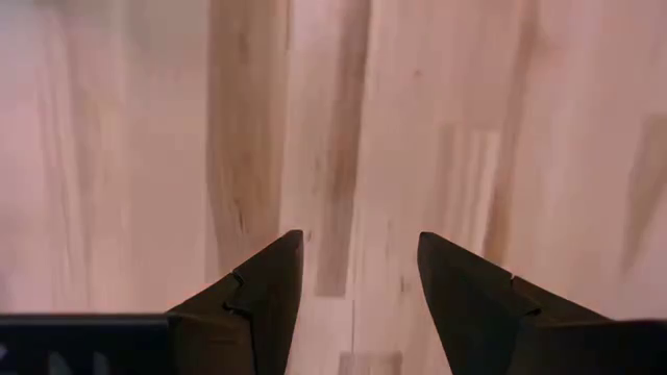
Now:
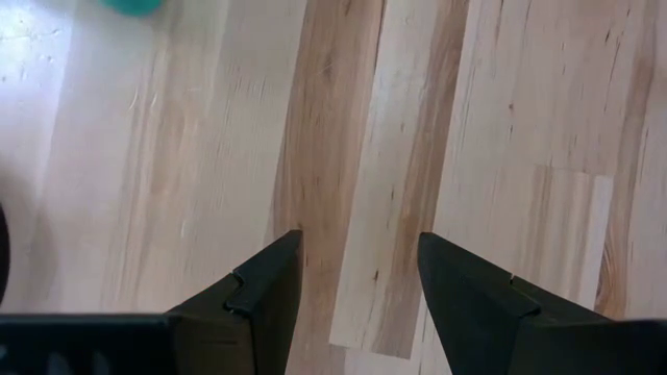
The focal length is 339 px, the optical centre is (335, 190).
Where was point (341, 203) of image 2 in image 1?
[271, 177]
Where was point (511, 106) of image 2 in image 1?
[417, 73]
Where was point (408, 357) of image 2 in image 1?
[343, 295]
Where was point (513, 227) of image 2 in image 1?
[422, 182]
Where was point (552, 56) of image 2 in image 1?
[453, 22]
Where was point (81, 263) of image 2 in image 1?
[23, 261]
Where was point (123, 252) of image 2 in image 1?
[65, 246]
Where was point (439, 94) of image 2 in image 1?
[352, 65]
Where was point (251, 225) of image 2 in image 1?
[190, 206]
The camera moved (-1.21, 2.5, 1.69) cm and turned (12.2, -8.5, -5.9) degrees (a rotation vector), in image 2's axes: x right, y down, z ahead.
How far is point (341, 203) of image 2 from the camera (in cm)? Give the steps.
Same point in image 1: (271, 177)
Lens distortion: small
Without the rotation = (271, 177) rotated by (-12.2, 8.5, 5.9) degrees = (320, 245)
Parallax in y = 245 - 203 = 42 px
Pixels from centre = 245 - 190 = 55 px
Depth = (focal length × move down - pixels from centre × move ahead) / parallax = (339 × 2.5 - 55 × 1.69) / 42 = (847.5 - 92.95) / 42 = 754.55 / 42 = 18.0 cm
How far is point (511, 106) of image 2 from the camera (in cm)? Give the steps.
Same point in image 1: (417, 73)
Lens distortion: small
Without the rotation = (417, 73) rotated by (-12.2, 8.5, 5.9) degrees = (476, 157)
Parallax in y = 157 - 106 = 51 px
Pixels from centre = 157 - 190 = -33 px
Depth = (focal length × move down - pixels from centre × move ahead) / parallax = (339 × 2.5 - (-33) × 1.69) / 51 = (847.5 - (-55.77)) / 51 = 903.27 / 51 = 17.7 cm
